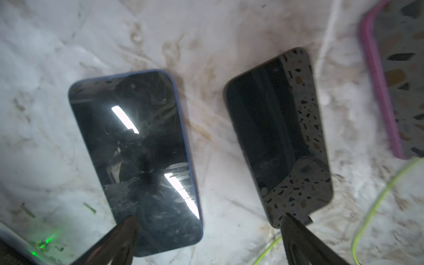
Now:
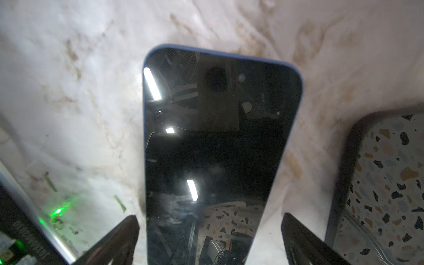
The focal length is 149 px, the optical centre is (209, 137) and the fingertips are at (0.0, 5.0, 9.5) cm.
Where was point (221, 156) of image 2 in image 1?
[142, 140]
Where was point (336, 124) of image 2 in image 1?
[215, 94]
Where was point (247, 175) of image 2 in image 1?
[166, 147]
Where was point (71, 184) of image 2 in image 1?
[45, 206]
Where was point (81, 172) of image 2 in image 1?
[51, 193]
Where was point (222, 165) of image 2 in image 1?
[146, 146]
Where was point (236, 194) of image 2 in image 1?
[166, 164]
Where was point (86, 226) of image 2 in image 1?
[68, 239]
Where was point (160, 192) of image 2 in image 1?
[113, 183]
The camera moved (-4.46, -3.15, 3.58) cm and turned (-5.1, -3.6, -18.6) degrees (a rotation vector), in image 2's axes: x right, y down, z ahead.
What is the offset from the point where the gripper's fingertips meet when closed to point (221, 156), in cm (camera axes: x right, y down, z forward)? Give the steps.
Same point in image 1: (142, 140)
Lens distortion: small
With the camera's turn undone = (142, 140) rotated by (5.1, 3.6, 18.6) degrees = (157, 107)
Parallax in x = 157 - 221 = -64 px
Pixels from centre = 157 - 209 = -52 px
Depth = (focal length · move right - pixels from centre · move ahead) / parallax = (149 · (-4.46) - (-52) · 3.58) / (-64) = (-664.54 - (-186.16)) / (-64) = -478.38 / (-64) = 7.5 cm
Right of the camera = (x - centre x) · depth / focal length = (221 - 209) · 7.5 / 149 = 0.6 cm
Down from the camera = (y - centre y) · depth / focal length = (156 - 137) · 7.5 / 149 = 1.0 cm
Offset = (right, down, depth) - fingertips = (0.6, 1.0, 7.5) - (0.0, 5.0, 9.5) = (0.6, -4.0, -2.0) cm
Between the fingers? no
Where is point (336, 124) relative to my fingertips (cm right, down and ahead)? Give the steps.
Same point in image 1: (215, 94)
Lens distortion: small
With the camera's turn undone = (215, 94) rotated by (5.1, 3.6, 18.6) degrees = (241, 85)
Parallax in x = 241 - 336 = -95 px
Pixels from centre = 241 - 209 = 32 px
Depth = (focal length · move right - pixels from centre · move ahead) / parallax = (149 · (-4.46) - 32 · 3.58) / (-95) = (-664.54 - 114.56) / (-95) = -779.1 / (-95) = 8.2 cm
Right of the camera = (x - centre x) · depth / focal length = (336 - 209) · 8.2 / 149 = 7.0 cm
Down from the camera = (y - centre y) · depth / focal length = (124 - 137) · 8.2 / 149 = -0.7 cm
Offset = (right, down, depth) - fingertips = (7.0, -0.7, 8.2) - (0.0, 5.0, 9.5) = (7.0, -5.7, -1.3) cm
Between the fingers? no
